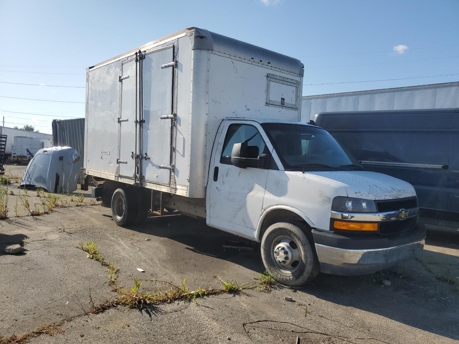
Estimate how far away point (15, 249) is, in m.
5.238
